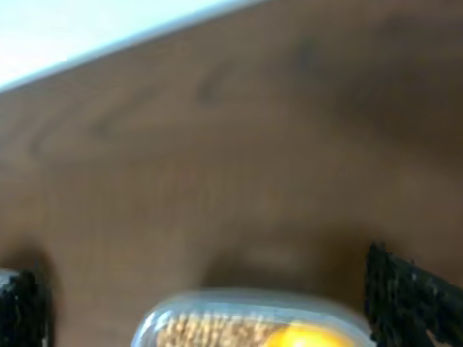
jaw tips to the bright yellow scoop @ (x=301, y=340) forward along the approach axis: 2 in
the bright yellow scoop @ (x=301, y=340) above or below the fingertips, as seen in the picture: below
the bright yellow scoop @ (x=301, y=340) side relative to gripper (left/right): right
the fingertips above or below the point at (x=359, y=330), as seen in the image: above
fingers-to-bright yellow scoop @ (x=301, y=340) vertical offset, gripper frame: down 4 in
